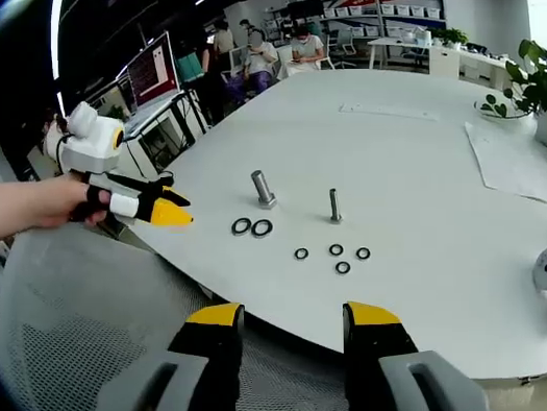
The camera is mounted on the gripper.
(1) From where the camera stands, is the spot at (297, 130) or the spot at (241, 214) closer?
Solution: the spot at (241, 214)
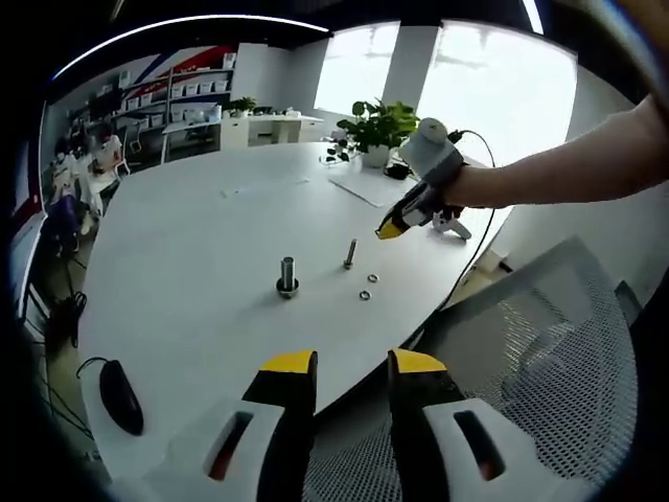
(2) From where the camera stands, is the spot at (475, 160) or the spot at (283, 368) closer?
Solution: the spot at (283, 368)
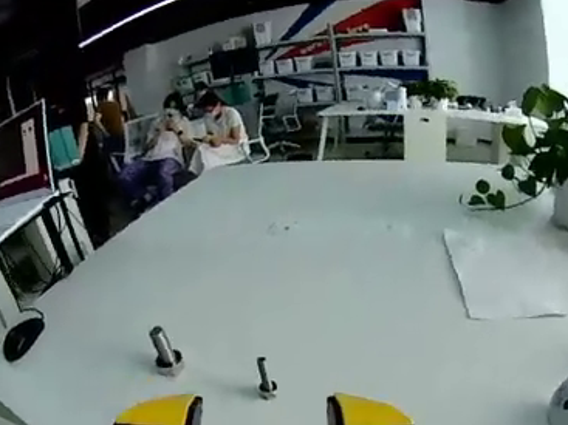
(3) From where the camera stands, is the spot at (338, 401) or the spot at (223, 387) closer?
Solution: the spot at (338, 401)
